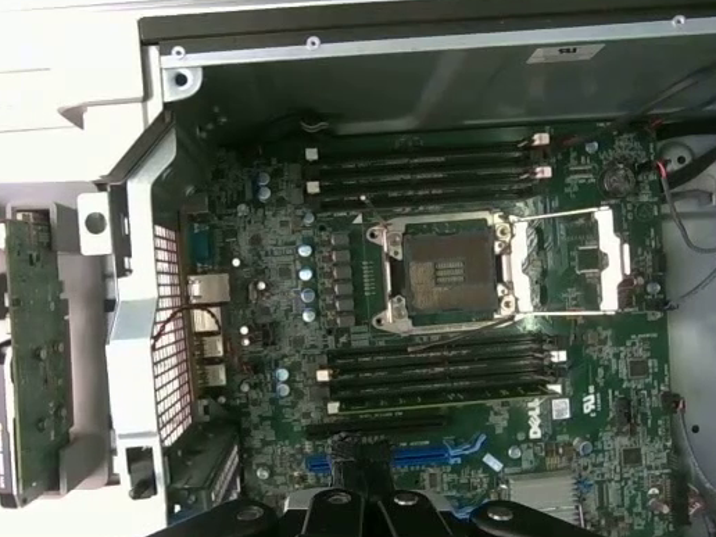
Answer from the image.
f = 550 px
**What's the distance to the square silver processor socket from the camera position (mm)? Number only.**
351

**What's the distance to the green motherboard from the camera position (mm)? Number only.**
350

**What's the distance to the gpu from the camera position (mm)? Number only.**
305

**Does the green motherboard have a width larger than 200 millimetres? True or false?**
True.

